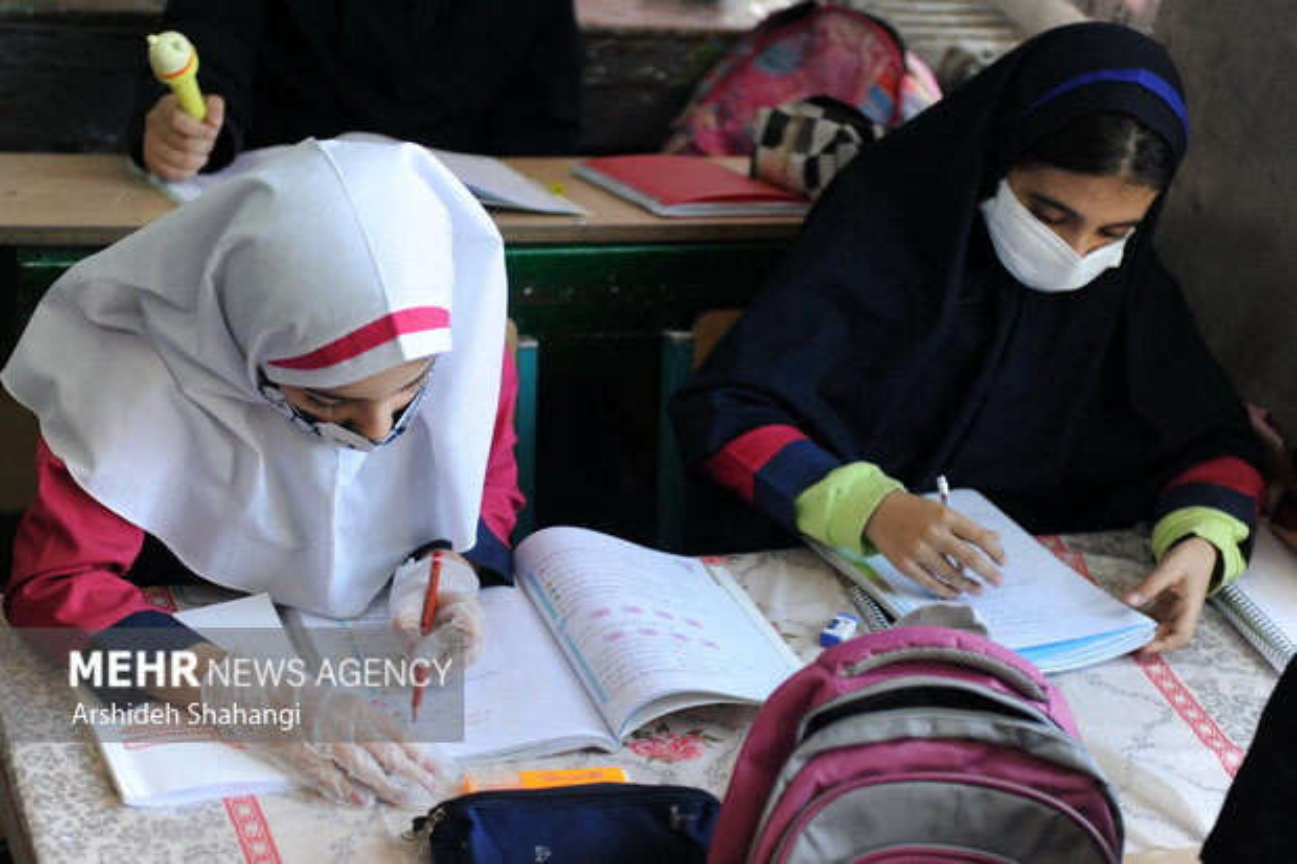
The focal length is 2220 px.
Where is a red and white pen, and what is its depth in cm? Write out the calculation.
Pixel: (425, 628)
Opposite edges: (413, 720), (438, 551)
Apparent span = √((438 - 413)² + (720 - 551)²) = 171 px
Physical span ≈ 12.6 cm
Distance = focal length · physical span / apparent span = 2220 · 12.6 / 171 = 163.6 cm
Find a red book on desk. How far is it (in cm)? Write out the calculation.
Pixel: (687, 187)
Opposite edges: (574, 168), (808, 206)
Apparent span = √((808 - 574)² + (206 - 168)²) = 237 px
Physical span ≈ 26.0 cm
Distance = focal length · physical span / apparent span = 2220 · 26.0 / 237 = 243.5 cm
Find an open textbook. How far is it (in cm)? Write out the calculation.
Pixel: (597, 645)
Opposite edges: (300, 649), (772, 628)
Apparent span = √((772 - 300)² + (649 - 628)²) = 472 px
Physical span ≈ 35.1 cm
Distance = focal length · physical span / apparent span = 2220 · 35.1 / 472 = 165.1 cm
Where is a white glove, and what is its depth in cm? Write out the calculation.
Pixel: (333, 743)
Opposite edges: (203, 687), (448, 791)
Apparent span = √((448 - 203)² + (791 - 687)²) = 266 px
Physical span ≈ 18.0 cm
Distance = focal length · physical span / apparent span = 2220 · 18.0 / 266 = 150.2 cm
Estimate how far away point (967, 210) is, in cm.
196.3
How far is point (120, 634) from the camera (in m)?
1.591
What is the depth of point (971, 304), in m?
2.054
